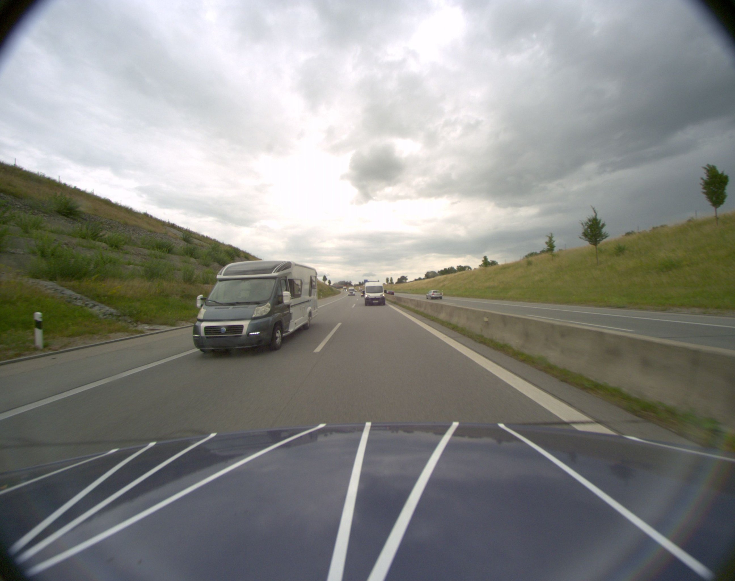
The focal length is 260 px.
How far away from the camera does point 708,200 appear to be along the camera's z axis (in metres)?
23.4

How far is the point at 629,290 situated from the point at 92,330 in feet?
108

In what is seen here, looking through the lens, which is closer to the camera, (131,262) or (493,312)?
(493,312)

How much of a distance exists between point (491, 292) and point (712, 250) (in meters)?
21.6

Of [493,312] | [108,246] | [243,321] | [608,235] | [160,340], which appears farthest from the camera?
[608,235]

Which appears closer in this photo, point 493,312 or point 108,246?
point 493,312

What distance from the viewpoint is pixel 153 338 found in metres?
10.6

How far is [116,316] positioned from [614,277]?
36243mm

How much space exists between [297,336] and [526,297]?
96.2 ft

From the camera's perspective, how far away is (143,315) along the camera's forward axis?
12.8 meters

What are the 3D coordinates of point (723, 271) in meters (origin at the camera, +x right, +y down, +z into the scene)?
(22.82, -1.39, 16.60)

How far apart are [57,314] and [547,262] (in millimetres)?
50931

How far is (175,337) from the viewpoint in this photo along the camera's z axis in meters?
10.7

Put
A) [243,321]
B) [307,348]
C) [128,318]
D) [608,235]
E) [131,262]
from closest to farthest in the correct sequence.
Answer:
[243,321], [307,348], [128,318], [131,262], [608,235]

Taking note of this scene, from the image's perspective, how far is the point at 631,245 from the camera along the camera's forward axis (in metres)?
29.6

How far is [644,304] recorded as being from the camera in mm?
17272

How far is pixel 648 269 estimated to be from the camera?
72.5 ft

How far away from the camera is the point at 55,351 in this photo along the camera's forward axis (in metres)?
7.70

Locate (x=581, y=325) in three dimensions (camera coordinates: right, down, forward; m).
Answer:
(9.48, 1.42, 11.50)

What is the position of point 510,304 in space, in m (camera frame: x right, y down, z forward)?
(13.88, 1.07, 25.31)

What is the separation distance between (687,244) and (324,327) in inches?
1294

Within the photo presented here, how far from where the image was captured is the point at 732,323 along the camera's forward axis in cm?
1074

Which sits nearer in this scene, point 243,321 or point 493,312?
point 243,321
